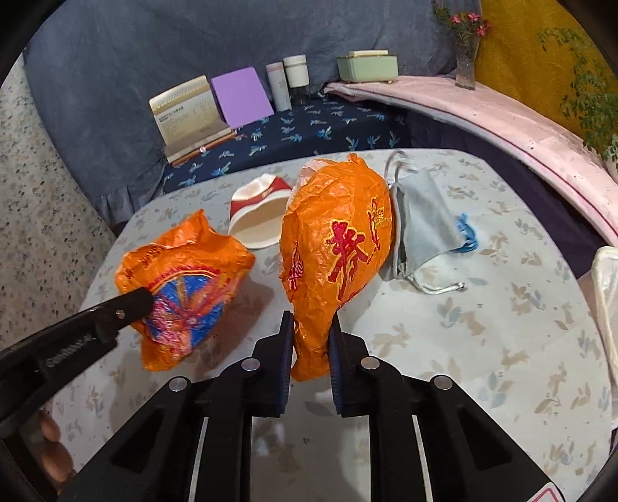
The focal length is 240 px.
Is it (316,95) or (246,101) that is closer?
(246,101)

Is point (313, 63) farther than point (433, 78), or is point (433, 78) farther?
point (433, 78)

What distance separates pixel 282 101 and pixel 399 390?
2.979ft

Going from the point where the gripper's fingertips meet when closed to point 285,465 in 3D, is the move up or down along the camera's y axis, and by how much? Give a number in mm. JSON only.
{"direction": "down", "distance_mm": 97}

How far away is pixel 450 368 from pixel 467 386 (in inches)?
0.78

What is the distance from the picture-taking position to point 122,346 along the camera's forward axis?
0.187 metres

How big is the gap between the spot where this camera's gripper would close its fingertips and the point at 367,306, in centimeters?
6.7

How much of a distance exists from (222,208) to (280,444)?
291mm

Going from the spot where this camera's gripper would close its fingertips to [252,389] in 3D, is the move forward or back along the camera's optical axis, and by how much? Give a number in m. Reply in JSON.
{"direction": "back", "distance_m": 0.062}

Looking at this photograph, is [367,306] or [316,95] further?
[316,95]

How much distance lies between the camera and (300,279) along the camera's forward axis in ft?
0.353

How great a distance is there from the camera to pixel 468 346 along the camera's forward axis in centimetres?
14.0

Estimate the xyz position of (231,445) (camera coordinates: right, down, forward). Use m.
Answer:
(-0.019, 0.045, 0.043)

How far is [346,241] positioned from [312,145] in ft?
1.672

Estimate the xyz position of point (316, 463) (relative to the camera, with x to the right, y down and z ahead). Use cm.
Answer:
(0.3, 13.0, 11.1)

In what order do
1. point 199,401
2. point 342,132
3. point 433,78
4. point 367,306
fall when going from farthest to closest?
point 433,78 → point 342,132 → point 367,306 → point 199,401

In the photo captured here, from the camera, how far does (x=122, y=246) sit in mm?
323

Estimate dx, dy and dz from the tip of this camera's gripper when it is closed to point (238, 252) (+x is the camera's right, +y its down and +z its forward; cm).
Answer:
(-4.9, -4.1, 2.8)

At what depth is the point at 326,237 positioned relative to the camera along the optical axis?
101mm

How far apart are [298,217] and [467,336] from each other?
0.150 meters

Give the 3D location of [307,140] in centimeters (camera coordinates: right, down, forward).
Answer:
(-0.7, -28.3, 52.3)

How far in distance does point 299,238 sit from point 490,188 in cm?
30.4

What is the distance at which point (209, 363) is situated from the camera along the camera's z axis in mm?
167

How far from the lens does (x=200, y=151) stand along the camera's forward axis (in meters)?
0.590

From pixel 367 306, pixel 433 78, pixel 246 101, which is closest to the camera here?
pixel 367 306

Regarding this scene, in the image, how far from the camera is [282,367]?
77 mm

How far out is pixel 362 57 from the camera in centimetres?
56.0
